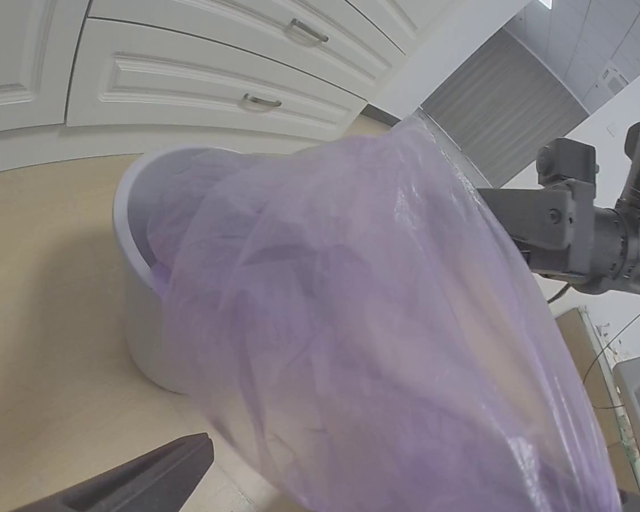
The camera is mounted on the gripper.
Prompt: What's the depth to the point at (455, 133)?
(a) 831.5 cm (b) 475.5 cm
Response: b

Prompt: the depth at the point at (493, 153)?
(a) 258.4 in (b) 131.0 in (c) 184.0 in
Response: c

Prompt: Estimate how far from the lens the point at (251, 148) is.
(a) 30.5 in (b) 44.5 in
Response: a

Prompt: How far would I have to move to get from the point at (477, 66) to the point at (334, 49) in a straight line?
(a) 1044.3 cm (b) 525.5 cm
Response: b

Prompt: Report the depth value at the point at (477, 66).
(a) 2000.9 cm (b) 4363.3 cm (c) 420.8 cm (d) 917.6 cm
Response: c

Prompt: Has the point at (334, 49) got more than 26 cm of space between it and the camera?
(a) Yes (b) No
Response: a

